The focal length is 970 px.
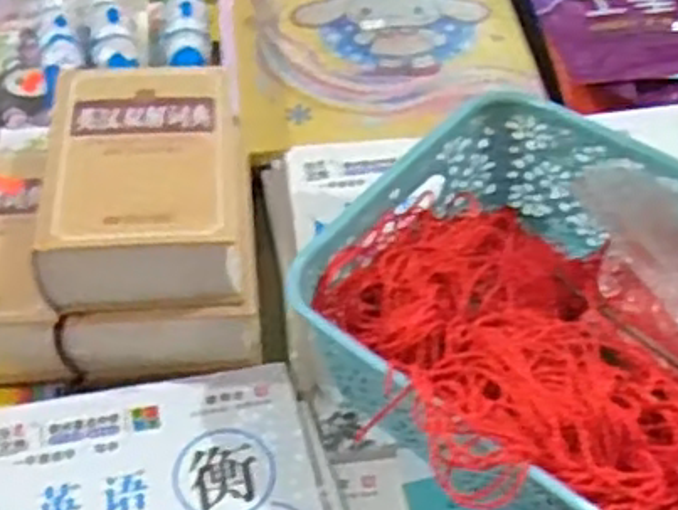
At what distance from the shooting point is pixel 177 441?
1.838 ft

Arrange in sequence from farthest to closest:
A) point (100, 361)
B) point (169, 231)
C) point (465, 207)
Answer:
1. point (465, 207)
2. point (100, 361)
3. point (169, 231)

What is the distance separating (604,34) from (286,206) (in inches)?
12.22

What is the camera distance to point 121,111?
1.922 feet

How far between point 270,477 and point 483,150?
0.245 metres

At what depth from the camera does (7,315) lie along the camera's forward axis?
1.809ft

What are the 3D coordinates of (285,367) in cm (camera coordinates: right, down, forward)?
(-3.4, 7.0, 60.5)

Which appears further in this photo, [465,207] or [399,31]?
[399,31]

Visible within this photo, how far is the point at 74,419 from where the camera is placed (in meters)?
0.567

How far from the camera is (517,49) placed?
80.9 cm

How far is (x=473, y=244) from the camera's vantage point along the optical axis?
58.8 centimetres

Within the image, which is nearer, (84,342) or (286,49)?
(84,342)

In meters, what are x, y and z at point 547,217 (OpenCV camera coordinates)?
(0.139, -0.025, 0.643)

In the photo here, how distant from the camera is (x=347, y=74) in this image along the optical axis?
2.606 ft

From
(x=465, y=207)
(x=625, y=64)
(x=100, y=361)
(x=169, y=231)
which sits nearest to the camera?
(x=169, y=231)

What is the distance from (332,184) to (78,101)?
0.196m

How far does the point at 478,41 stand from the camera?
81.9cm

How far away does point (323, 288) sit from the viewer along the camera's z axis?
1.812ft

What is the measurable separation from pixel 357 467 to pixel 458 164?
199 millimetres

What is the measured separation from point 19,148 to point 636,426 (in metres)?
0.441

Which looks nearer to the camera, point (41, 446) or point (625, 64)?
point (41, 446)

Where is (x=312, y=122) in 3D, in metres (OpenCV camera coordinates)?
(-0.021, -0.103, 0.755)

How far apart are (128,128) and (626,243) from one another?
0.979 ft
